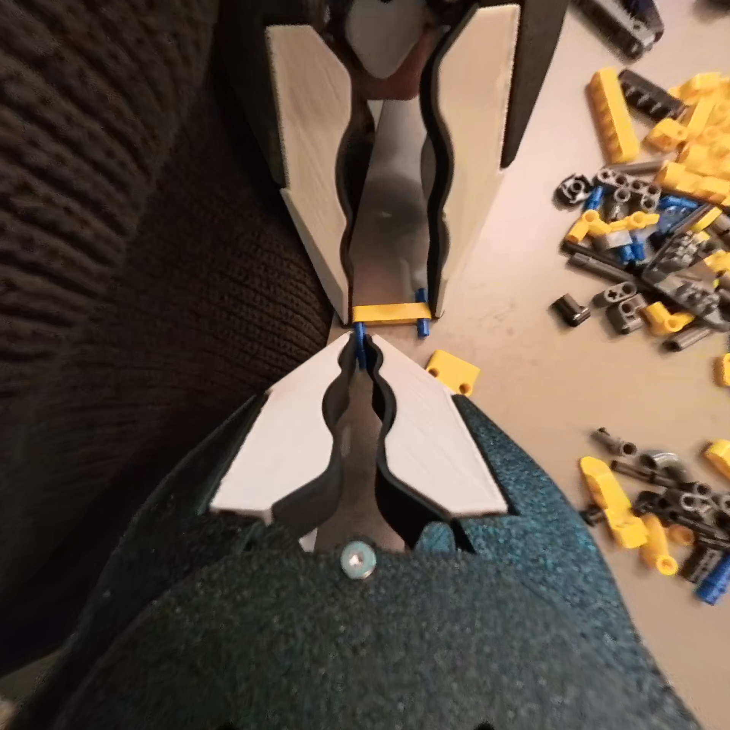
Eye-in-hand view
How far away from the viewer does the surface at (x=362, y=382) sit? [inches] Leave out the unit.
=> 6.0
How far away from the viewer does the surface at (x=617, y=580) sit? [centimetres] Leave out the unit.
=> 13.6
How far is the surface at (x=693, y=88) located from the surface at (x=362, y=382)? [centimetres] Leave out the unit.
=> 23.3
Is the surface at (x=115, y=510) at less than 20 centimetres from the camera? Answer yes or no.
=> yes
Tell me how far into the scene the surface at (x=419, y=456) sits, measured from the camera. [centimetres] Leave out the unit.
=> 7.5
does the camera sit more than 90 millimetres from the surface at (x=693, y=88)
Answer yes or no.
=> yes
